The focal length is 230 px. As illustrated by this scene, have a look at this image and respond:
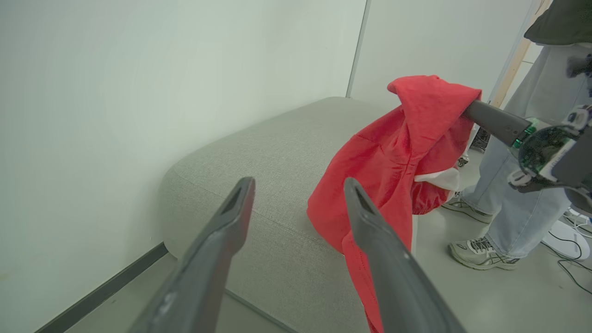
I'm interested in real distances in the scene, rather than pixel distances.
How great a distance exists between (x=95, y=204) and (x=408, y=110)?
1.917ft

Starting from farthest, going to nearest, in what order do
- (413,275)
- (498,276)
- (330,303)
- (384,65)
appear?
(384,65), (498,276), (330,303), (413,275)

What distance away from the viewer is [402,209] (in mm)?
234

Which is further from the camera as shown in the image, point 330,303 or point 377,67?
point 377,67

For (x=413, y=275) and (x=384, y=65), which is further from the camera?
(x=384, y=65)

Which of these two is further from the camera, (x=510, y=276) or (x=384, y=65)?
(x=384, y=65)

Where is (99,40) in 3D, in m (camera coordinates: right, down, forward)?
(-0.333, -0.234, 0.353)

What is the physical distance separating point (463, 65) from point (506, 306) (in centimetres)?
117.4

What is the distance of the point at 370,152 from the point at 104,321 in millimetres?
693

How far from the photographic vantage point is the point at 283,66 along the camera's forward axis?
0.841 meters

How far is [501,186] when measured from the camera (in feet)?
2.787

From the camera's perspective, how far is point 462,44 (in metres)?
1.148

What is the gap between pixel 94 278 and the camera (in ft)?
1.614

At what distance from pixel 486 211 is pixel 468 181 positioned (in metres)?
0.447

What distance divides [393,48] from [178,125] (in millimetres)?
1305

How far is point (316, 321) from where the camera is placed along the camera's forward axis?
411 mm

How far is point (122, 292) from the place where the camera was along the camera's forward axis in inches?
21.93

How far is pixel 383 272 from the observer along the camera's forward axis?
79 mm

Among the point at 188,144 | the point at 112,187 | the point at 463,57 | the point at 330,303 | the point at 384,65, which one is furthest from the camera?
the point at 384,65

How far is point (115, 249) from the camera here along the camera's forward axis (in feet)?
1.693

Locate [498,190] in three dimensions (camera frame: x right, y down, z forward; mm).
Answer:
(805, 48, 870)

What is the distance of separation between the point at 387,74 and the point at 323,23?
0.589 m

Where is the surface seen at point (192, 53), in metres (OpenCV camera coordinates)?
(-0.247, -0.295, 0.512)
